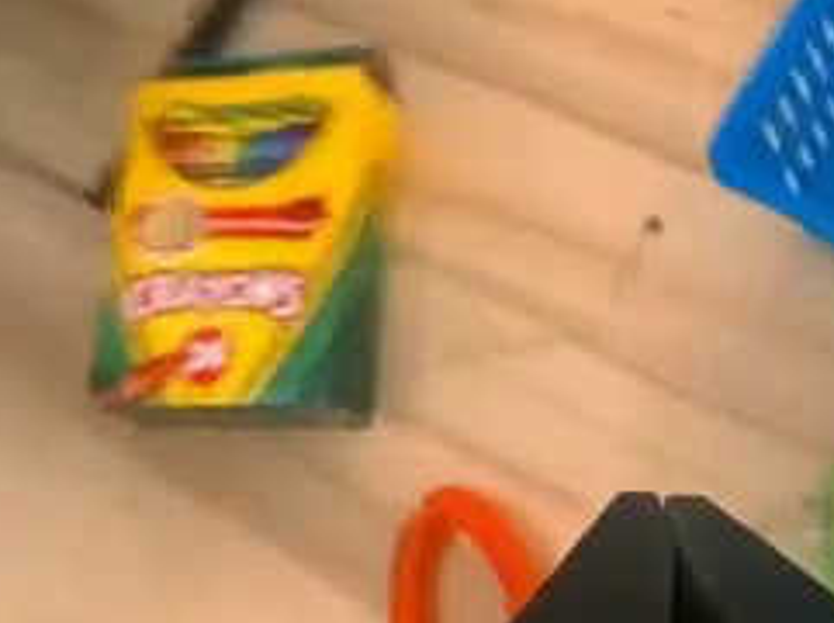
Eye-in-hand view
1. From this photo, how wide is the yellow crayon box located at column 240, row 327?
About 8 centimeters.
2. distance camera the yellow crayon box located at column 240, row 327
About 30 centimeters.
